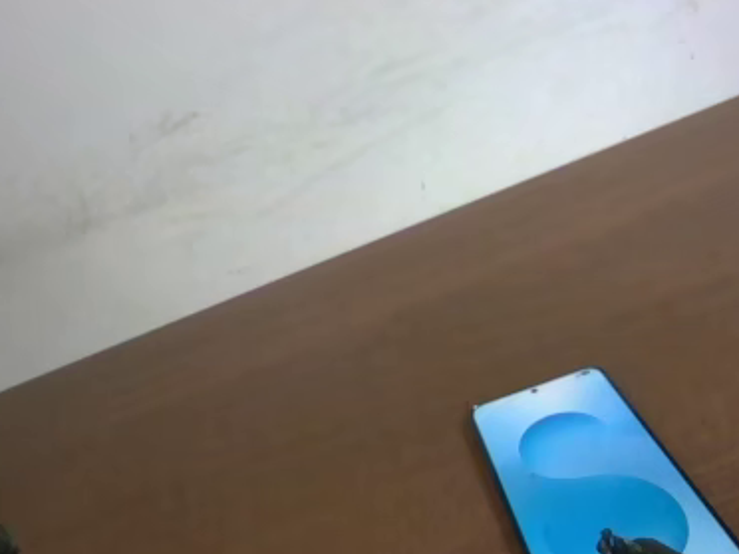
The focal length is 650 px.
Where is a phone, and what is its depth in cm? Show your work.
Pixel: (591, 477)
Opposite edges: (528, 547), (690, 482)
Apparent size = sqrt((690 - 528)^2 + (547 - 482)^2) = 175 px
Real size: about 7.4 cm
Depth = focal length * real size / apparent size = 650 * 7.4 / 175 = 27.5 cm
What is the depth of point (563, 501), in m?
0.29
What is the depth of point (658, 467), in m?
0.28
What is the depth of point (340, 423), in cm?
41.0
